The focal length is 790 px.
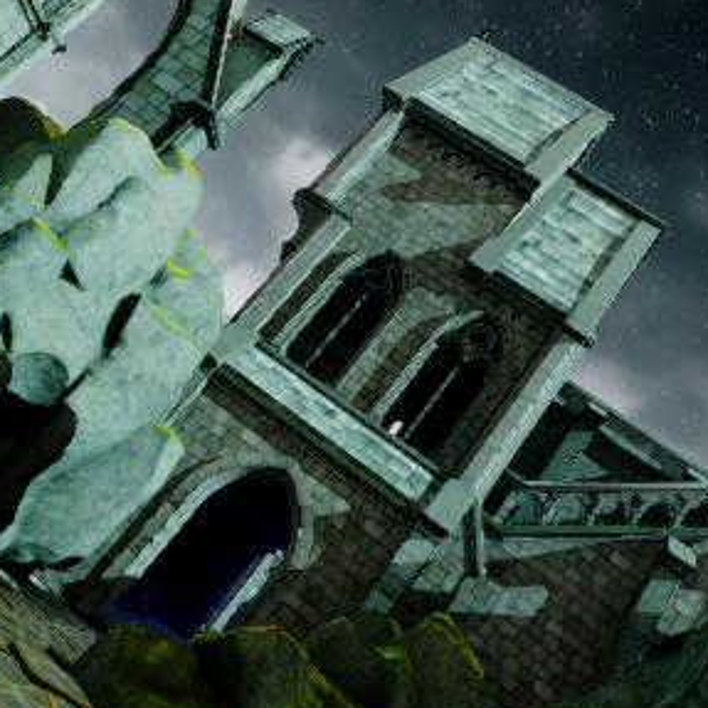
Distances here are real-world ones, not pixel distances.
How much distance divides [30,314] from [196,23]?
7929 millimetres

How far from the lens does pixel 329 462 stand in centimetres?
1875

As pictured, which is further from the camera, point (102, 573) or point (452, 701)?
point (102, 573)

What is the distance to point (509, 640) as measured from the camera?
1865cm

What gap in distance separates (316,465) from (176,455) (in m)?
3.63

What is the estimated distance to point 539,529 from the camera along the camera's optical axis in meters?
19.5

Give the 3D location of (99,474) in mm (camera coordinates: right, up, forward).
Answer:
(-4989, -2371, 15609)

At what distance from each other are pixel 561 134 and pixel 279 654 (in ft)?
61.4

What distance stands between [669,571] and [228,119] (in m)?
14.8

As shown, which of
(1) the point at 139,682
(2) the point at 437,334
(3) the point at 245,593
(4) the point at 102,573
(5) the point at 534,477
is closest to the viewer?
(1) the point at 139,682

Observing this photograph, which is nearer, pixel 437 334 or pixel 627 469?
pixel 437 334

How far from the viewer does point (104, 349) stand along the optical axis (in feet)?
49.8

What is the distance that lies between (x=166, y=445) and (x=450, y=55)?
1672 centimetres

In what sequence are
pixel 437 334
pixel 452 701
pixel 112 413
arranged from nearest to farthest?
pixel 452 701 < pixel 112 413 < pixel 437 334

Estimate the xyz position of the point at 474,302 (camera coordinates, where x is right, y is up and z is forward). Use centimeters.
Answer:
(328, 141, 2132)

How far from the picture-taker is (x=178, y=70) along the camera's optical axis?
17.2m

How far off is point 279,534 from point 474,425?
1187 centimetres

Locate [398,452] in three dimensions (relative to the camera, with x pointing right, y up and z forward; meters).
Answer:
(1.10, -2.42, 19.44)

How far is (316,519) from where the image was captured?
59.9ft

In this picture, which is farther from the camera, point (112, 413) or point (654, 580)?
point (654, 580)

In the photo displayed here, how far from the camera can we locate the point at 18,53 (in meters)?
17.4

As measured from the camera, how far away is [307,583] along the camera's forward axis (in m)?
17.7

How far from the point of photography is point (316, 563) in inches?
704
